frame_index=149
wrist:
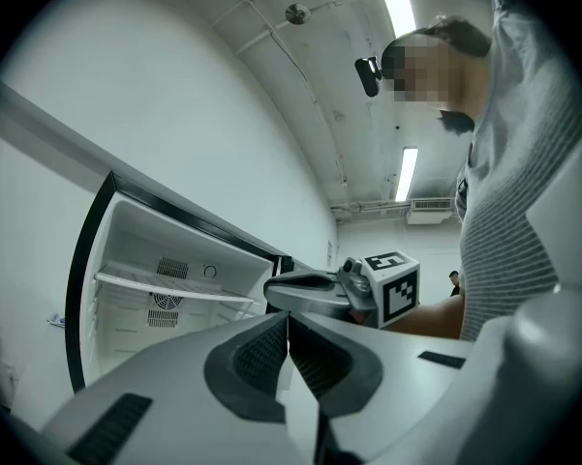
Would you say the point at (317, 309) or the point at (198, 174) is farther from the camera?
The point at (198, 174).
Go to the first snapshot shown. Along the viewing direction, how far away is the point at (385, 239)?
331.0 centimeters.
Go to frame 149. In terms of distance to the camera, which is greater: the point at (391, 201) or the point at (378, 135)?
The point at (391, 201).
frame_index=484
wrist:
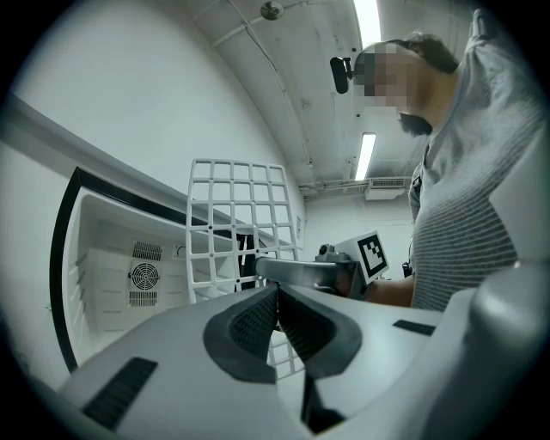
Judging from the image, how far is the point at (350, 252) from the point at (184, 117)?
119.6 centimeters.
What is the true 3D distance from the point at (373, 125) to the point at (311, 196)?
251.7 centimeters.
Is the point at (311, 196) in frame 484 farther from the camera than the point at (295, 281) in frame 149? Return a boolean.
True
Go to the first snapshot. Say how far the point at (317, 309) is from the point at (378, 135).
271.2 centimeters.
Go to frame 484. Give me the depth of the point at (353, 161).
261.8 centimeters.
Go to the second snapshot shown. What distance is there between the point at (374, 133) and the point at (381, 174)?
198.1 centimeters.
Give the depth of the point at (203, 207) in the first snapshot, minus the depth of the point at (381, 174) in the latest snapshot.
-200.2 centimeters.
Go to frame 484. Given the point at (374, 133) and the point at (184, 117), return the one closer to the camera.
The point at (184, 117).
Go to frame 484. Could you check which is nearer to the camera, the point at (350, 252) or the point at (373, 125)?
The point at (350, 252).
